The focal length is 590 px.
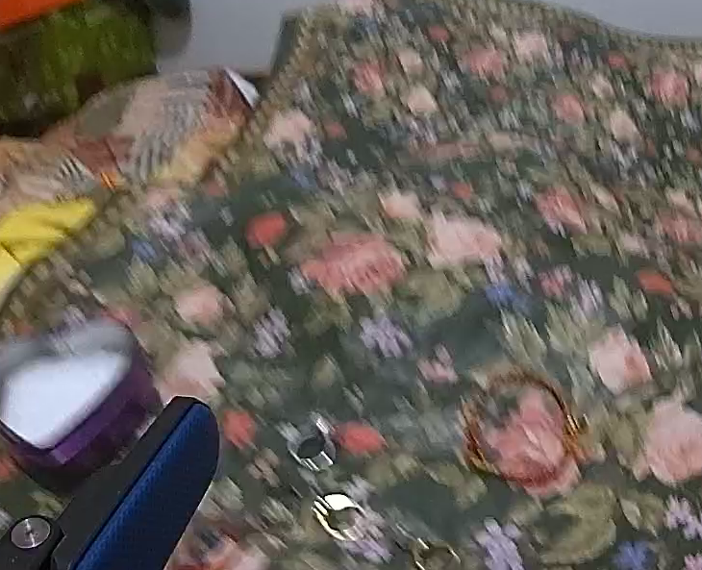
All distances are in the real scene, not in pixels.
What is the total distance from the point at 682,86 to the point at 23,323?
800 millimetres

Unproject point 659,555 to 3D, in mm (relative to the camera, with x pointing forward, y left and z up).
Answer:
(190, -113, -108)

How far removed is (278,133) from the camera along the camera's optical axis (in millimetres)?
659

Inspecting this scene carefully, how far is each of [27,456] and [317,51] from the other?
62.7cm

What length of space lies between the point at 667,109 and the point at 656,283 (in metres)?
0.469

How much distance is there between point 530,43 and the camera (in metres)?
0.767

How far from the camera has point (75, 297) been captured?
1.274 feet

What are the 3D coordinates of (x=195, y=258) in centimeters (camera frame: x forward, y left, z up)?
(41.7, 11.2, 1.8)

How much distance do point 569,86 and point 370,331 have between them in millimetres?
530

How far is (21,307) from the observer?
402 millimetres

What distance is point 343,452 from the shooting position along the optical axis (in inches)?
11.48

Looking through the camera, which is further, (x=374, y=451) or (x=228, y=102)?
(x=228, y=102)

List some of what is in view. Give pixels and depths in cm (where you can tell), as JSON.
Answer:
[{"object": "gold ring", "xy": [434, 556]}, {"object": "gold-and-red bangle", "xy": [525, 435]}, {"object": "tin", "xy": [63, 402], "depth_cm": 28.8}]

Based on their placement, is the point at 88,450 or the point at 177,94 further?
the point at 177,94

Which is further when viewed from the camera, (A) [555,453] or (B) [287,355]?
(B) [287,355]

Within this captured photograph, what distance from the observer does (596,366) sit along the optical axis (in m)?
0.296

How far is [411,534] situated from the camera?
0.820 feet

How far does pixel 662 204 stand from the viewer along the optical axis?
580mm
